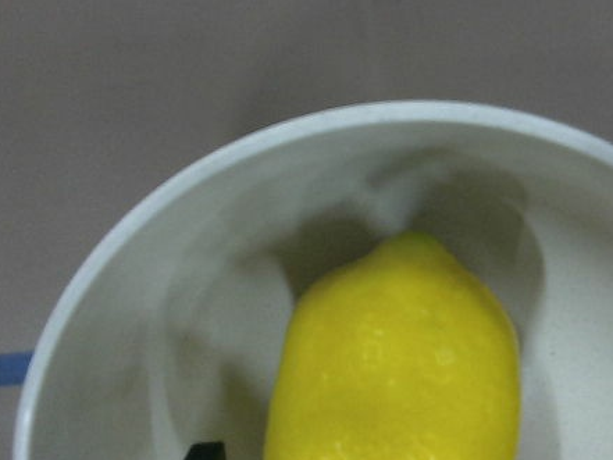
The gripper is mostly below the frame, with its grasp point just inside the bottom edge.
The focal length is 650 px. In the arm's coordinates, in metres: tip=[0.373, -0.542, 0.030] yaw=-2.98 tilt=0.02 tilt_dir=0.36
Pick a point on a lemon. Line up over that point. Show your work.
Lemon: pixel (396, 409)
Where the gripper would land: (418, 453)
Gap right in the picture ≈ -0.005 m
Gap up in the picture ≈ 0.023 m
Picture right, in the arm's axes = (cos(yaw), sin(yaw)) = (cos(-2.98), sin(-2.98)) = (-0.987, -0.161)
Picture up, in the arm's axes = (-sin(yaw), cos(yaw)) = (0.161, -0.987)
Move = gap right × picture right + gap up × picture up = -0.005 × (-0.987, -0.161) + 0.023 × (0.161, -0.987) = (0.009, -0.022) m
Target = tip + move = (0.373, -0.542) + (0.009, -0.022) = (0.382, -0.564) m
Length of the move = √(0.009² + (-0.022)²) = 0.024 m
Already lined up (within 0.02 m)? 0.024 ≥ 0.02, so no
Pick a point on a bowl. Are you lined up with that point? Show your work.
Bowl: pixel (106, 305)
Where the gripper would land: (418, 453)
Gap right in the picture ≈ -0.061 m
Gap up in the picture ≈ 0.046 m
Picture right, in the arm's axes = (cos(yaw), sin(yaw)) = (cos(-2.98), sin(-2.98)) = (-0.987, -0.161)
Picture up, in the arm's axes = (-sin(yaw), cos(yaw)) = (0.161, -0.987)
Move = gap right × picture right + gap up × picture up = -0.061 × (-0.987, -0.161) + 0.046 × (0.161, -0.987) = (0.068, -0.036) m
Target = tip + move = (0.373, -0.542) + (0.068, -0.036) = (0.441, -0.578) m
Length of the move = √(0.068² + (-0.036)²) = 0.077 m
Lined up (within 0.02 m)? 0.077 ≥ 0.02, so no
